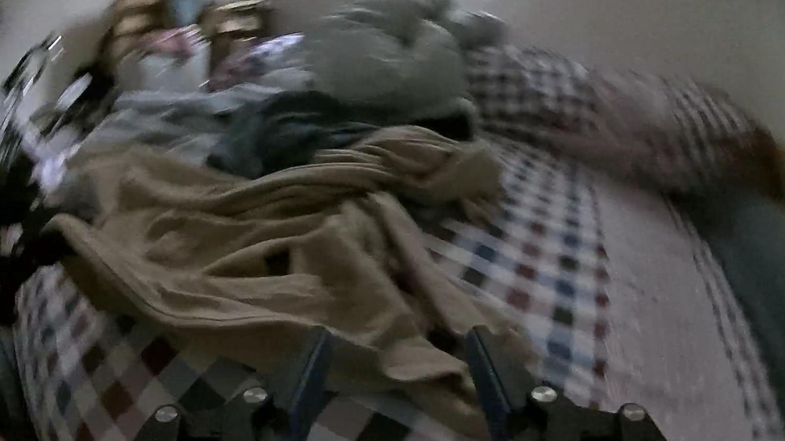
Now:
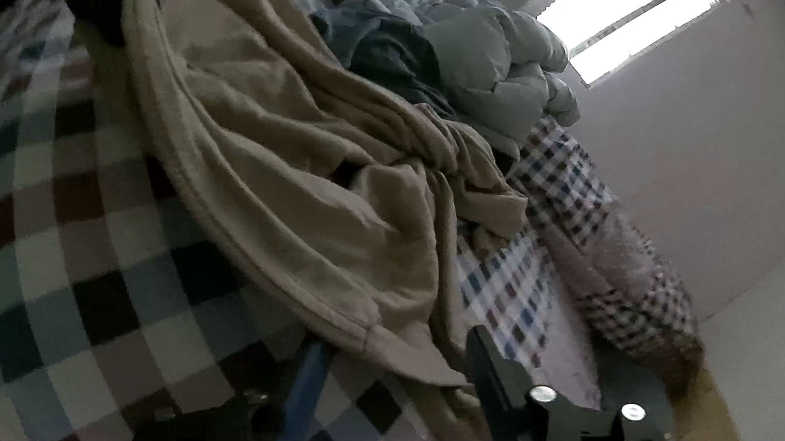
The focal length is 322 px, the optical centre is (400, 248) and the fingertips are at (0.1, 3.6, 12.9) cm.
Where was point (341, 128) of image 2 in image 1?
[257, 232]
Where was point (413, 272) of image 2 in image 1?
[366, 306]
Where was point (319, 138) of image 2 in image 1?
[235, 260]
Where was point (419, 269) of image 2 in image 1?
[370, 299]
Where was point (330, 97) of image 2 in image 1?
[243, 213]
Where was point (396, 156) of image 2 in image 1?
[317, 216]
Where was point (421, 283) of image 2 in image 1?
[377, 309]
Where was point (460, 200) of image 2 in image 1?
[421, 193]
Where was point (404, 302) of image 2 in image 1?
[369, 337]
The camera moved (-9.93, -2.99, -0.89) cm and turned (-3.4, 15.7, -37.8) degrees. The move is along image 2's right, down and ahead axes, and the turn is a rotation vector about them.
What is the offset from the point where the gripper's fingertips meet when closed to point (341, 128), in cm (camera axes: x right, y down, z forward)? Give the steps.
Same point in image 1: (257, 232)
Lens distortion: small
Corrected for the turn = (257, 232) rotated by (3.4, -15.7, 37.8) degrees = (195, 78)
Parallax in x = 195 − 341 = -146 px
Pixels from centre = 195 − 400 = -205 px
Depth = (focal length × move right − pixels from centre × move ahead) / parallax = (322 × (-9.93) − (-205) × (-0.89)) / (-146) = (-3197.46 − 182.45) / (-146) = -3379.91 / (-146) = 23.2 cm
Right of the camera ≈ -4.5 cm
Down from the camera ≈ -9.3 cm
From the fingertips = (right, down, depth) − fingertips = (-4.5, -9.3, 23.2) − (0.1, 3.6, 12.9) = (-4.6, -12.9, 10.3) cm
Between the fingers? no
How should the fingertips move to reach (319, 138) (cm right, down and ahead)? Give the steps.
Same point in image 1: (235, 260)
Lens distortion: too large to triangulate
Depth ≈ 18.7 cm
Right of the camera ≈ -5.0 cm
Down from the camera ≈ -6.9 cm
From the fingertips = (right, down, depth) − fingertips = (-5.0, -6.9, 18.7) − (0.1, 3.6, 12.9) = (-5.1, -10.5, 5.8) cm
Between the fingers? no
